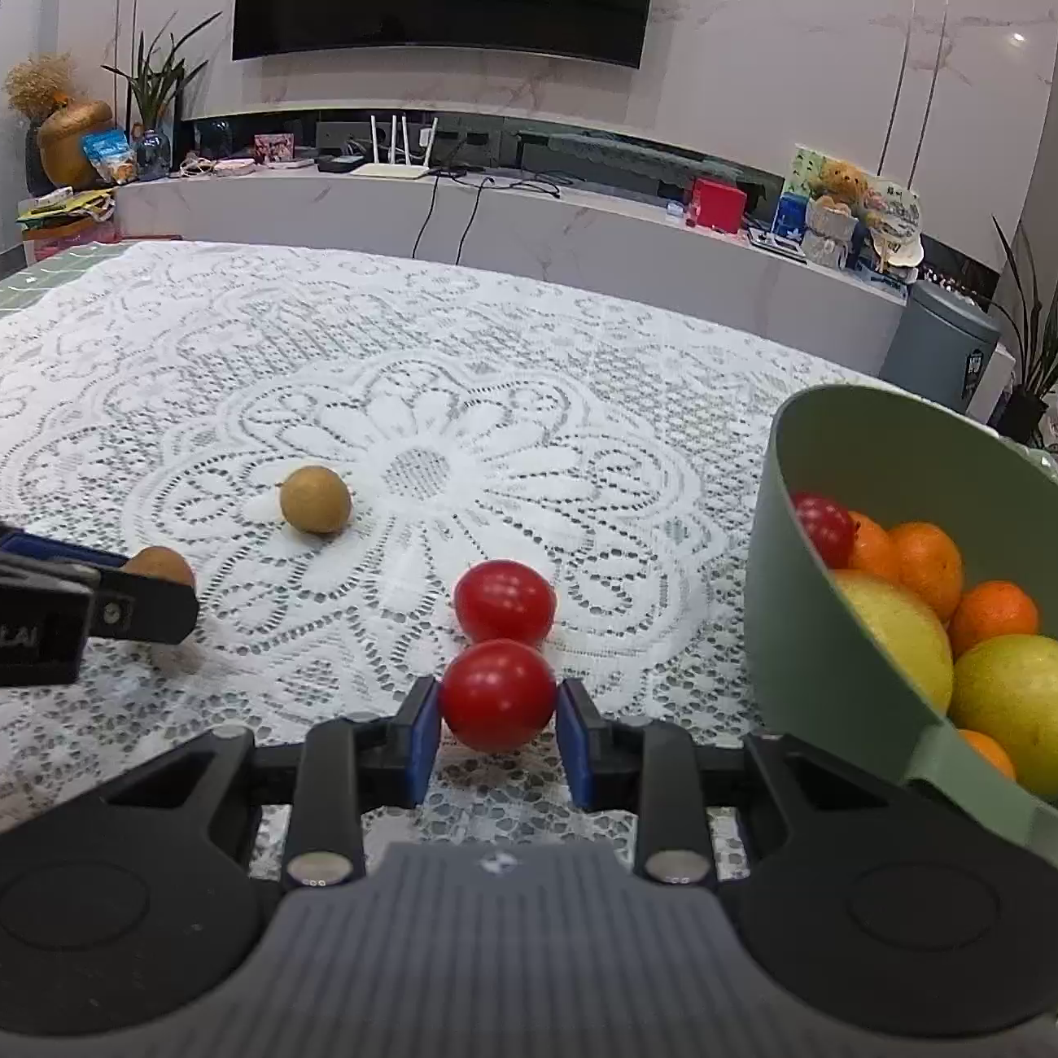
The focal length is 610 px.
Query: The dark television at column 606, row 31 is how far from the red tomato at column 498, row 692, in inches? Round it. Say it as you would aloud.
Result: sixty-five inches
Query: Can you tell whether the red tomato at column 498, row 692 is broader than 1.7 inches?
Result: no
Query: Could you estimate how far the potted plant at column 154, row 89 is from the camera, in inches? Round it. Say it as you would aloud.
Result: fifty-two inches
